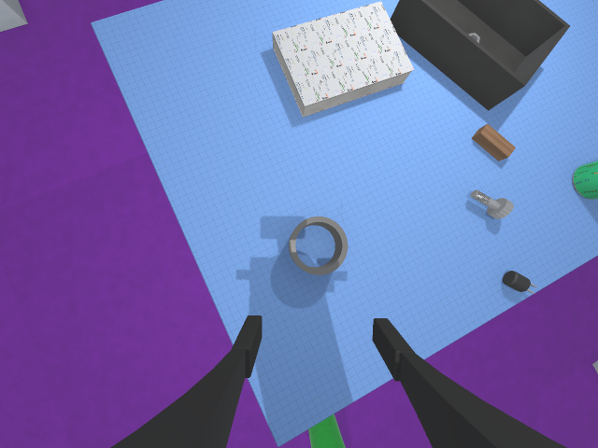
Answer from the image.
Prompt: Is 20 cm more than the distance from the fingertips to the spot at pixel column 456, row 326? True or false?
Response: false

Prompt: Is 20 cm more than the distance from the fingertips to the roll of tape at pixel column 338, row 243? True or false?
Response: false

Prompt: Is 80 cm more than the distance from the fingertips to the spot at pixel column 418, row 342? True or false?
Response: true

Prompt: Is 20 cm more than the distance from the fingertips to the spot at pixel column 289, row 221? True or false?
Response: false

